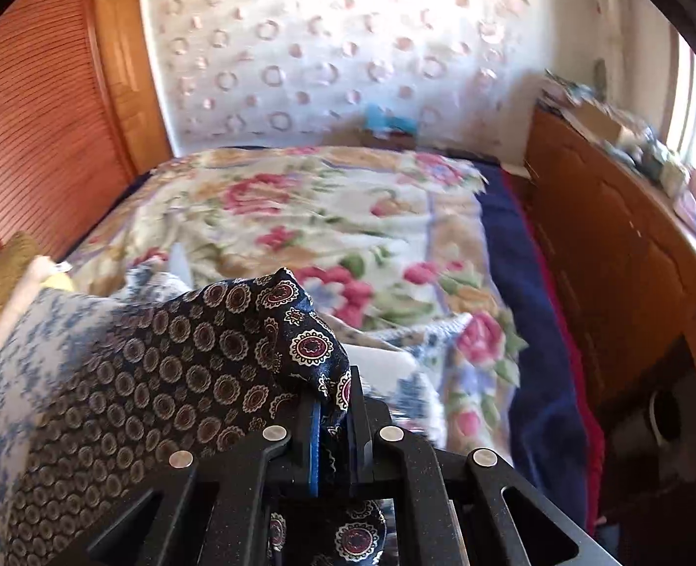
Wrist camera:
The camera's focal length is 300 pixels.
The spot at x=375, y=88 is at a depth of 57.8 inches.
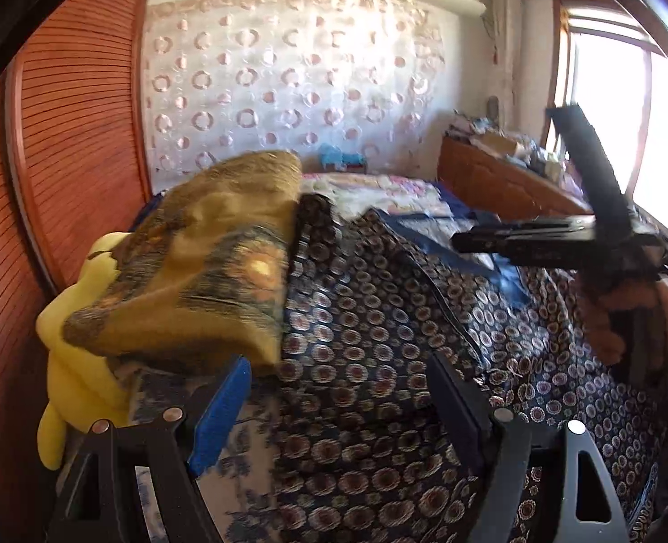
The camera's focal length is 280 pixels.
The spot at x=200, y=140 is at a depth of 63.9 inches.
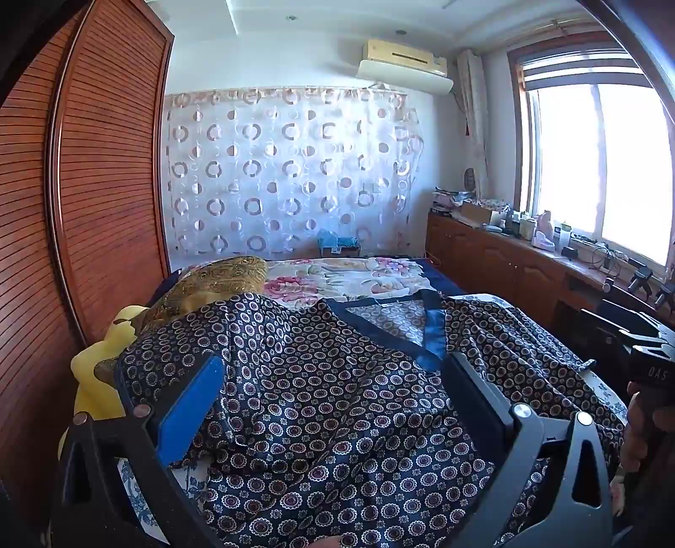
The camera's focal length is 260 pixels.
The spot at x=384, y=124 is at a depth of 72.4 inches.
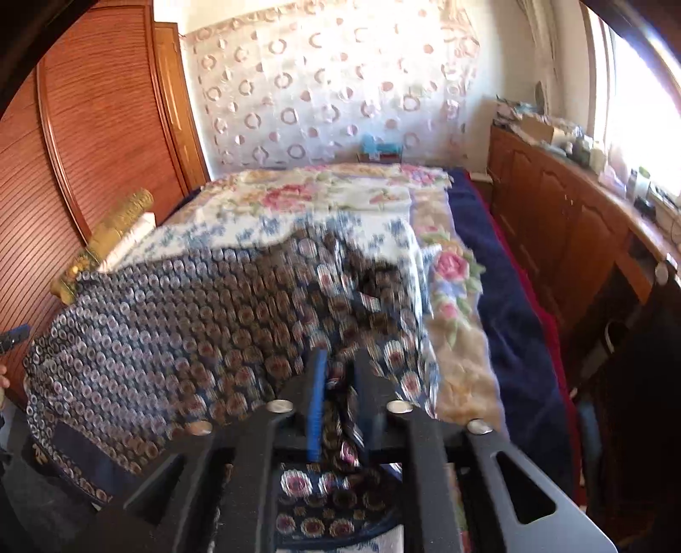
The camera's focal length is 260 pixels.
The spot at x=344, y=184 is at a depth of 44.6 inches.
